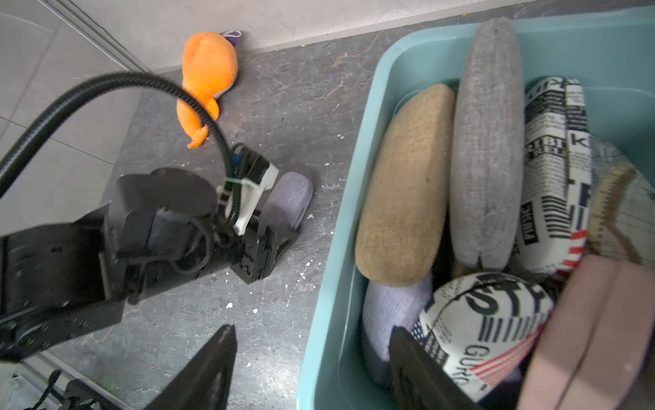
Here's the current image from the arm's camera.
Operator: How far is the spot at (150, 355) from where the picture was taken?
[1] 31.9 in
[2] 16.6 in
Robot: 2
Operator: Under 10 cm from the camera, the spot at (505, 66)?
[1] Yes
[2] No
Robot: 2
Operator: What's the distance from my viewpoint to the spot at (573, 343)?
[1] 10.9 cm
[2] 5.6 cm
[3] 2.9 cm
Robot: 1
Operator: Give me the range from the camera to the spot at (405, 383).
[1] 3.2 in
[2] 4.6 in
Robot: 1
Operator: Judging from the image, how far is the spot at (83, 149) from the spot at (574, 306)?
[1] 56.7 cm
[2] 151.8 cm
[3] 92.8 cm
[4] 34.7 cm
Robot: 3
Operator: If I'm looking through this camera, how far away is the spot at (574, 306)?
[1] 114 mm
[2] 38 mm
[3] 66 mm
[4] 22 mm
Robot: 1
